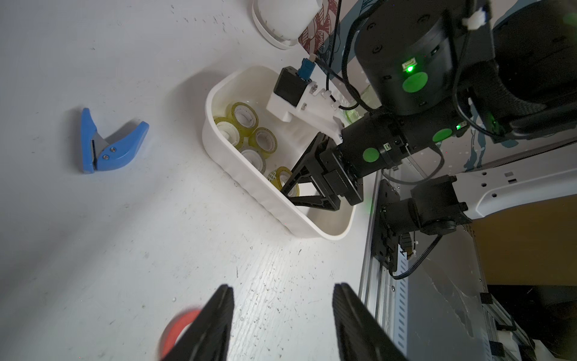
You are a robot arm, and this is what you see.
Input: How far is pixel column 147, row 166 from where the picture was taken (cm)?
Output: 22.5 cm from the camera.
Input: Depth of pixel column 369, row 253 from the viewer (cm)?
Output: 39.5 cm or so.
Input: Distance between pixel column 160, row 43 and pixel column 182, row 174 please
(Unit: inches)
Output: I'd say 7.4 in.
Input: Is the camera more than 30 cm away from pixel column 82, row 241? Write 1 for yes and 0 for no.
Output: 0
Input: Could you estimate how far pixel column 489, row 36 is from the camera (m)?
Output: I'd estimate 0.123 m.
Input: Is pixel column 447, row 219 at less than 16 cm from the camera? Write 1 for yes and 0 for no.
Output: 0
